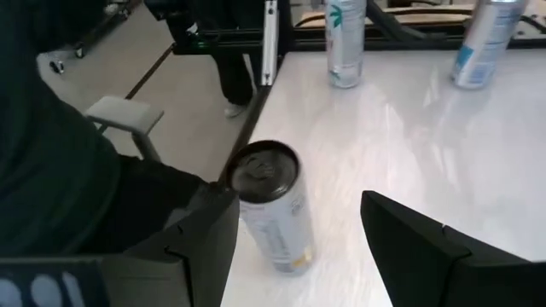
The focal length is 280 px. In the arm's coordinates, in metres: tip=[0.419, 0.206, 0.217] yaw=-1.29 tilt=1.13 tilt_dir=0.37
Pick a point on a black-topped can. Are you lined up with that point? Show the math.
Black-topped can: pixel (264, 166)
Going straight down, the gripper lands: below the picture
Offset right in the picture ~ -0.029 m
Offset up in the picture ~ 0.066 m
Picture right, in the arm's axes = (cos(yaw), sin(yaw)) = (cos(-1.29), sin(-1.29)) = (0.277, -0.961)
Picture up, in the arm's axes = (-sin(yaw), cos(yaw)) = (0.961, 0.277)
Move = offset right * picture right + offset up * picture up = -0.029 * (0.277, -0.961) + 0.066 * (0.961, 0.277) = (0.055, 0.046) m
New position = tip + move = (0.419, 0.206) + (0.055, 0.046) = (0.474, 0.252) m
Distance to move = sqrt(0.055**2 + 0.046**2) = 0.072 m
Lined up (within 0.02 m)? 0.072 >= 0.02, so no
